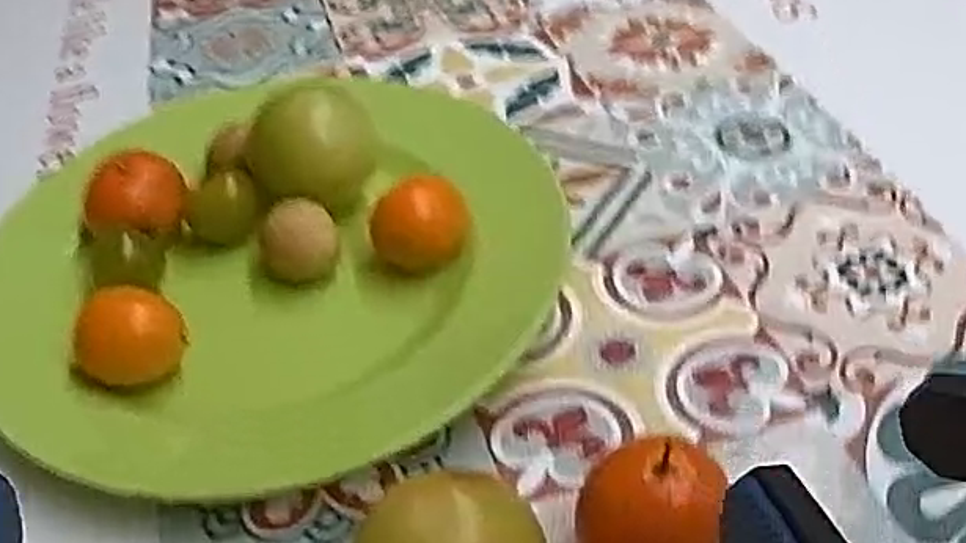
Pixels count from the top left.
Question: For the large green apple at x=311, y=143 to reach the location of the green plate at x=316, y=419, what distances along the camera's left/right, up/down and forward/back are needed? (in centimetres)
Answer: right: 0.5 centimetres, down: 8.6 centimetres, back: 6.8 centimetres

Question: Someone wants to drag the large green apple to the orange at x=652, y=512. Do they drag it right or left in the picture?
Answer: right

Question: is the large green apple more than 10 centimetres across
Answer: no

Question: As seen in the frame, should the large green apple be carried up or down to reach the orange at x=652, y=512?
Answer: down

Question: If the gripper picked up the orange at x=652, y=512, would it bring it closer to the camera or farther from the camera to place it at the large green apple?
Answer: farther

